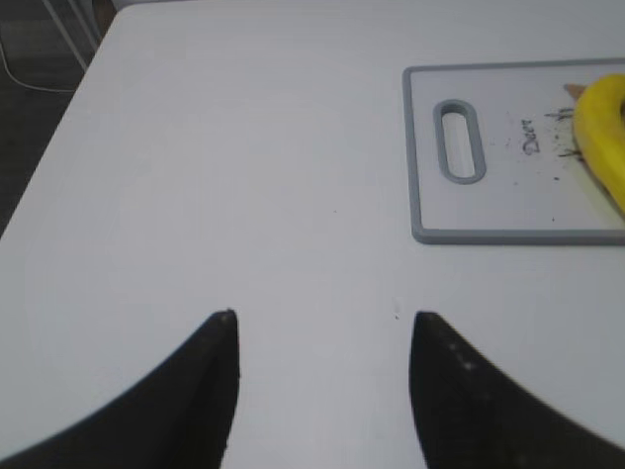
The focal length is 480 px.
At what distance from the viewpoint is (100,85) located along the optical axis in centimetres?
57.4

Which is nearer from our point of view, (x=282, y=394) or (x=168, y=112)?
(x=282, y=394)

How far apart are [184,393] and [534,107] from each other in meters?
0.484

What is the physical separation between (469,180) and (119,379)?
328 mm

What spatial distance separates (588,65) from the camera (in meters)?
0.501

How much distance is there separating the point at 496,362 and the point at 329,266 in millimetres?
143

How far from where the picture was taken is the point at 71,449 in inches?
2.57

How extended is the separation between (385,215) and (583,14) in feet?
1.220

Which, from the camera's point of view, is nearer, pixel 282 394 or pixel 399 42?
pixel 282 394

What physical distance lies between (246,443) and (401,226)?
208 millimetres

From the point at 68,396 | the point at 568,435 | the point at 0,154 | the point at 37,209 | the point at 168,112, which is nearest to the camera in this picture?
the point at 568,435

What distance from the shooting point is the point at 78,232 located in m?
0.450

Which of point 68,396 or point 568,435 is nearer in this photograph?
point 568,435

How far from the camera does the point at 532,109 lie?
0.473m

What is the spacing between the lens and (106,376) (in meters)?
0.368

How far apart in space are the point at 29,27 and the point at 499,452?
247.0cm

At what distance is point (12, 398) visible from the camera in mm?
367

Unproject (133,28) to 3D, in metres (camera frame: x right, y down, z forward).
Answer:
(-0.237, -0.272, 0.639)

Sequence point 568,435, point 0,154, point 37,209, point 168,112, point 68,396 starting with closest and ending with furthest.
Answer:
1. point 568,435
2. point 68,396
3. point 37,209
4. point 168,112
5. point 0,154

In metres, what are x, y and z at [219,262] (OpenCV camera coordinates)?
(-0.080, 0.024, 0.415)

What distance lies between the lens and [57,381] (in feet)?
1.215

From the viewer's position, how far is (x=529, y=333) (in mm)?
353

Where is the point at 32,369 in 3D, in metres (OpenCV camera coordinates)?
(-0.213, 0.102, 0.378)
